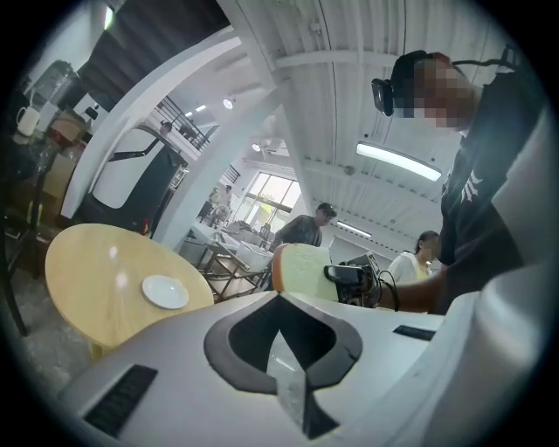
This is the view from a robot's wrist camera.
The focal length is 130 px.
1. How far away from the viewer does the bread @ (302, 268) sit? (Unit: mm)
200 mm
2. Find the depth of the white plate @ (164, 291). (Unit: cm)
28.6 cm
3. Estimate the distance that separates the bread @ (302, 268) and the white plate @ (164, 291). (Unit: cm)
40.2 cm
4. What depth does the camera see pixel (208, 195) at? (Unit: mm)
1047 mm
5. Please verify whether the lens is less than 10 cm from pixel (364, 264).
No
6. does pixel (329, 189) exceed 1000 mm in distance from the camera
Yes
